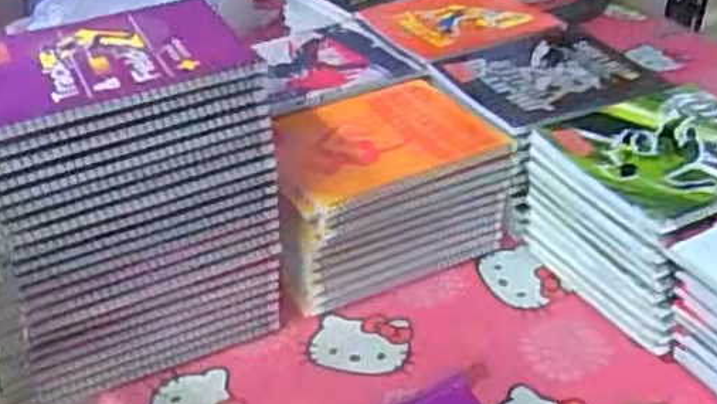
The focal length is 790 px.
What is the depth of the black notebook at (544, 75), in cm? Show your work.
Opposite edges: (431, 66), (660, 83)
Physical size ≈ 23.5 cm
Apparent size = sqrt((660 - 431)^2 + (83 - 66)^2) = 230 px
Distance from the camera = focal length * physical size / apparent size = 790 * 23.5 / 230 = 80.7 cm
